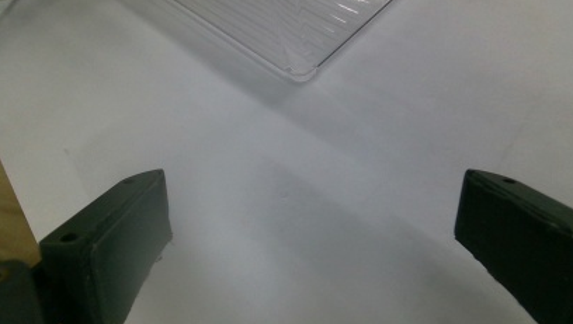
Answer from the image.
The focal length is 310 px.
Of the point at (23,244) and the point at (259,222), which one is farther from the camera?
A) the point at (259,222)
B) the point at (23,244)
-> B) the point at (23,244)
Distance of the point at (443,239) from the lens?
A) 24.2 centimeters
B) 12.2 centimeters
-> B) 12.2 centimeters
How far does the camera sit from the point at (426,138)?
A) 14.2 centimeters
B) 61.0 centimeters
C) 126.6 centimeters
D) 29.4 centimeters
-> A) 14.2 centimeters
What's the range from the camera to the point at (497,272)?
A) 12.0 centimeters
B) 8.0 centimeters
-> B) 8.0 centimeters
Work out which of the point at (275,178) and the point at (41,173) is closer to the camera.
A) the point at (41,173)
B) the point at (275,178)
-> B) the point at (275,178)
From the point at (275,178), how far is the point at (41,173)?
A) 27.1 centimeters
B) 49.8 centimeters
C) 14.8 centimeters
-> C) 14.8 centimeters
